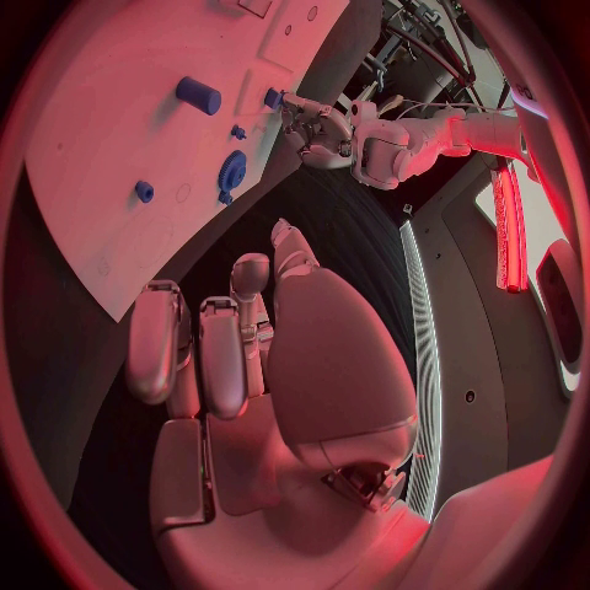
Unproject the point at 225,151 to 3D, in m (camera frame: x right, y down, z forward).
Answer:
(-0.093, -0.165, 0.194)

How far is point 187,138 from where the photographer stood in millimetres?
120

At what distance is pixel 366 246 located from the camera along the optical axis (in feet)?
4.670

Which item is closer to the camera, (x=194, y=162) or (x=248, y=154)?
(x=194, y=162)

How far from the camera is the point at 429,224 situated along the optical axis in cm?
202.9

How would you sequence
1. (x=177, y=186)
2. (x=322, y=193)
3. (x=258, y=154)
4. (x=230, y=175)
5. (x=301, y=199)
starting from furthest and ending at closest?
(x=322, y=193) > (x=301, y=199) > (x=258, y=154) > (x=230, y=175) > (x=177, y=186)

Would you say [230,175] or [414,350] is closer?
[230,175]

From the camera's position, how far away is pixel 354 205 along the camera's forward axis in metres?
1.668

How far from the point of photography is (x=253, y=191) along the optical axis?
41.6 centimetres

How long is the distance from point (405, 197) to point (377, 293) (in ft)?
7.432

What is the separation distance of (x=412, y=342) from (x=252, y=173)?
169.1 cm

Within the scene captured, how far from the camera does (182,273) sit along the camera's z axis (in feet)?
0.974

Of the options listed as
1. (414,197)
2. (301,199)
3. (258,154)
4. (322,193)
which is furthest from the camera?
(414,197)

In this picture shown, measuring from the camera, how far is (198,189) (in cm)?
19.4

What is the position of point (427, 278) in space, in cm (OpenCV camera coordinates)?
(168.9, -16.5, 162.7)

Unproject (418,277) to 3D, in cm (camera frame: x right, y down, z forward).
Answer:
(163.2, -18.2, 172.9)

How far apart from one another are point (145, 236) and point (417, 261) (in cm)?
262.6

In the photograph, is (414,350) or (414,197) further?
(414,197)

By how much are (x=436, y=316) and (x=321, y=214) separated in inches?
56.55

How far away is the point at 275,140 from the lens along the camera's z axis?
316 millimetres

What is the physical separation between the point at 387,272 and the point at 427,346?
27.80 inches

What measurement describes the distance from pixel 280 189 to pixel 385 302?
107.2cm

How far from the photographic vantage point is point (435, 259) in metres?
1.640
